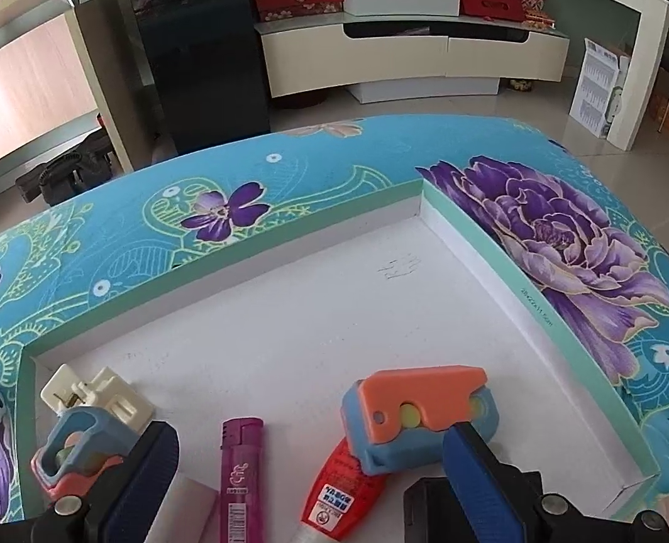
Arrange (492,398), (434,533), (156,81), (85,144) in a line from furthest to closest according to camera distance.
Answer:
1. (85,144)
2. (156,81)
3. (492,398)
4. (434,533)

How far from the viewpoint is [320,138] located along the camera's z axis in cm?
33.4

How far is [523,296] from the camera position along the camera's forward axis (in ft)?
0.645

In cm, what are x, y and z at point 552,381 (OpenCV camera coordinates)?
(12.1, 5.6, 18.1)

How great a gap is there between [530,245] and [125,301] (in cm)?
26.7

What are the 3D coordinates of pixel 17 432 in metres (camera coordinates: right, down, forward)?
(-0.173, 0.082, 0.144)

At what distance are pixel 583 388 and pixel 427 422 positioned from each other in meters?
0.098

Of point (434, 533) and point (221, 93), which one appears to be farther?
point (221, 93)

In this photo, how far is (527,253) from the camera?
0.242 meters

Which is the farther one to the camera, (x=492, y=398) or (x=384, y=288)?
(x=384, y=288)

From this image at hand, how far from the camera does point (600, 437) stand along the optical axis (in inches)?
6.05

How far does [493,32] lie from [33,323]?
62.91 inches

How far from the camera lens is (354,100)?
136.8 centimetres

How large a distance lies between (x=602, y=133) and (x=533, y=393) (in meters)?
1.616

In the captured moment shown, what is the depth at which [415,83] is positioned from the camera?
4.310 feet

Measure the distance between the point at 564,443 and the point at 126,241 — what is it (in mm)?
320

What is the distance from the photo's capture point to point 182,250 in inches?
10.17

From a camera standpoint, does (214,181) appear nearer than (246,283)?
No

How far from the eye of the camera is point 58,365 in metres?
0.201

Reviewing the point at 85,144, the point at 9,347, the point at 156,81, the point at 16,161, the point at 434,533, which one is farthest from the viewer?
the point at 16,161

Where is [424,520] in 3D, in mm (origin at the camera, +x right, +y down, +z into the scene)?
(33, 85, 111)

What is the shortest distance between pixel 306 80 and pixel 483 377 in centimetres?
120.0

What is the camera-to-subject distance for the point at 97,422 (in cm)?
11.3
